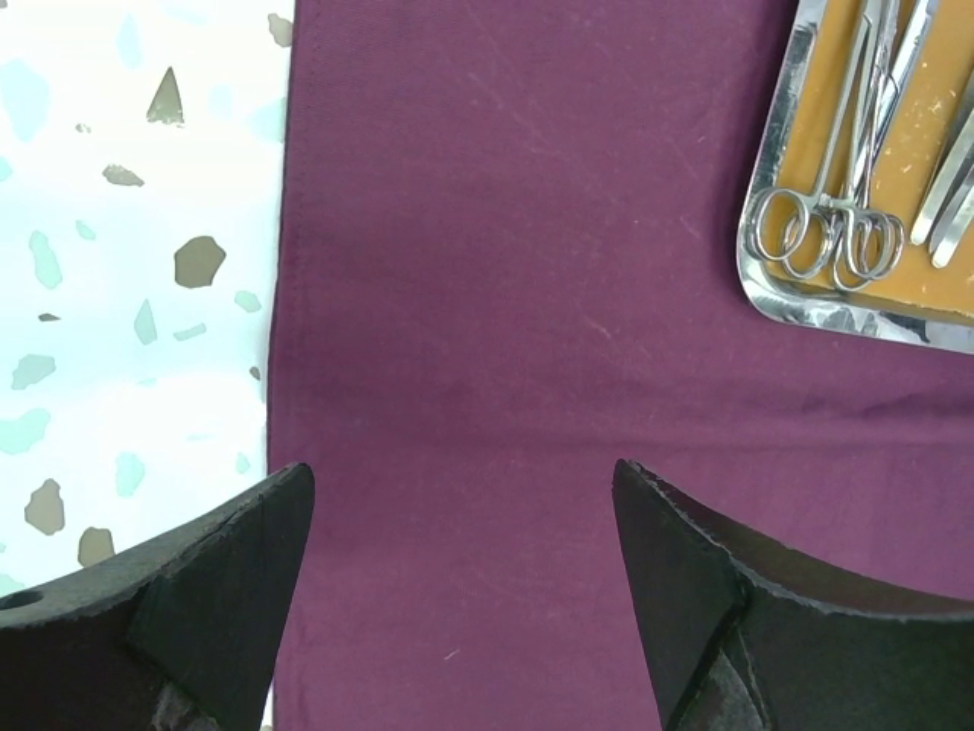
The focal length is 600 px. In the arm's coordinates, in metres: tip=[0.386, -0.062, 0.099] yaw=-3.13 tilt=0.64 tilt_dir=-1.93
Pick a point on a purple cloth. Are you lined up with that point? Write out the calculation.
Purple cloth: at (515, 312)
Going straight down, the gripper lands at: (416, 382)
Offset right in the image ≈ 0.037 m
Offset up in the image ≈ 0.026 m
Image right, in the arm's axes = (cos(yaw), sin(yaw)) = (cos(-3.13), sin(-3.13)) = (-1.000, -0.012)
Image up, in the arm's axes = (-sin(yaw), cos(yaw)) = (0.012, -1.000)
Move = offset right × image right + offset up × image up = 0.037 × (-1.000, -0.012) + 0.026 × (0.012, -1.000) = (-0.037, -0.026) m
Target = tip + move = (0.386, -0.062) + (-0.037, -0.026) = (0.349, -0.088) m
Length of the move = √((-0.037)² + (-0.026)²) = 0.045 m
Lined up (within 0.02 m)? 0.045 ≥ 0.02, so no
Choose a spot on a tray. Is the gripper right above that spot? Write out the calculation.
Tray: at (793, 303)
Going straight down, the gripper lands at: (416, 382)
Offset right in the image ≈ 0.154 m
Offset up in the image ≈ 0.027 m
Image right, in the arm's axes = (cos(yaw), sin(yaw)) = (cos(-3.13), sin(-3.13)) = (-1.000, -0.012)
Image up, in the arm's axes = (-sin(yaw), cos(yaw)) = (0.012, -1.000)
Move = offset right × image right + offset up × image up = 0.154 × (-1.000, -0.012) + 0.027 × (0.012, -1.000) = (-0.154, -0.029) m
Target = tip + move = (0.386, -0.062) + (-0.154, -0.029) = (0.232, -0.091) m
Length of the move = √((-0.154)² + (-0.029)²) = 0.157 m
Lined up (within 0.02 m)? 0.157 ≥ 0.02, so no
